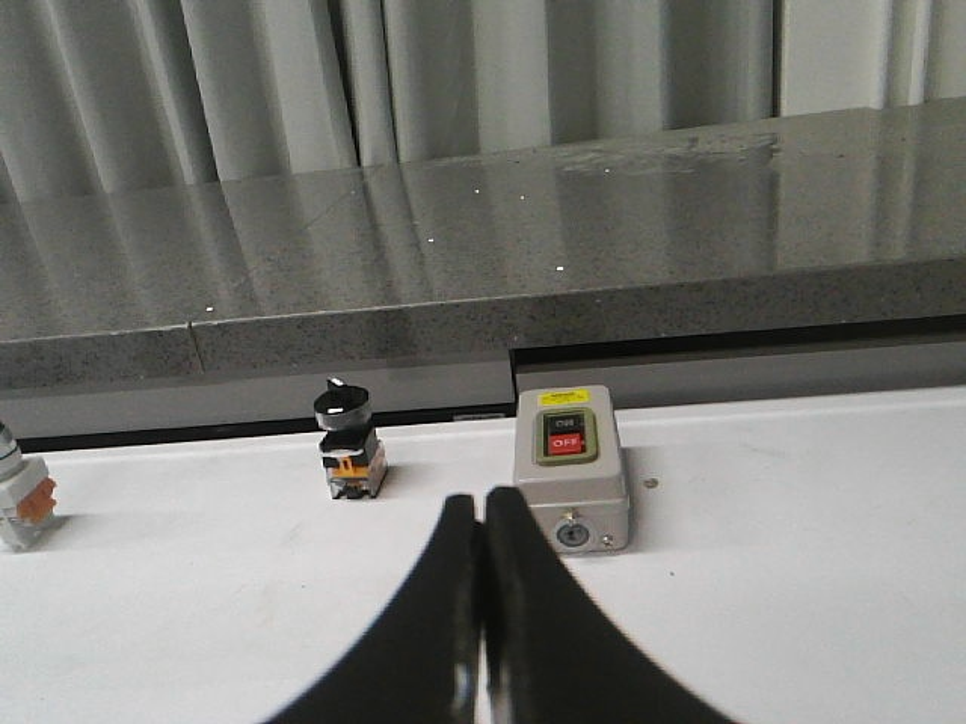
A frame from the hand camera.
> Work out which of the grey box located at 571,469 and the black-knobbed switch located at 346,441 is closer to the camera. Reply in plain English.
Of the grey box located at 571,469 and the black-knobbed switch located at 346,441, the shallower in depth is the grey box.
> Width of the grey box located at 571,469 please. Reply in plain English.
The grey box located at 571,469 measures 5.7 cm across.
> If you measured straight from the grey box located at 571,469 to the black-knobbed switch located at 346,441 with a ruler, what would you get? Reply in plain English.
The real-world distance between the grey box located at 571,469 and the black-knobbed switch located at 346,441 is approximately 14.6 cm.
